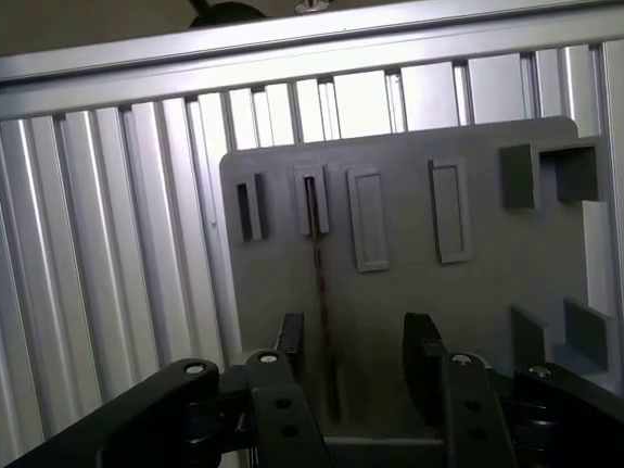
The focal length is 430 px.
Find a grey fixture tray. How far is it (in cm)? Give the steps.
Location: (454, 224)
Edge pixels: (237, 303), (584, 265)
Size in the image = sqrt((584 - 237)^2 + (303 - 265)^2) = 349 px
Actual size: about 20.3 cm
Depth = focal length * actual size / size in the image = 430 * 20.3 / 349 = 25.0 cm
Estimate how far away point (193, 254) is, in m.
0.26
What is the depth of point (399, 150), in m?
0.24
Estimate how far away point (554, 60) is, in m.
0.24
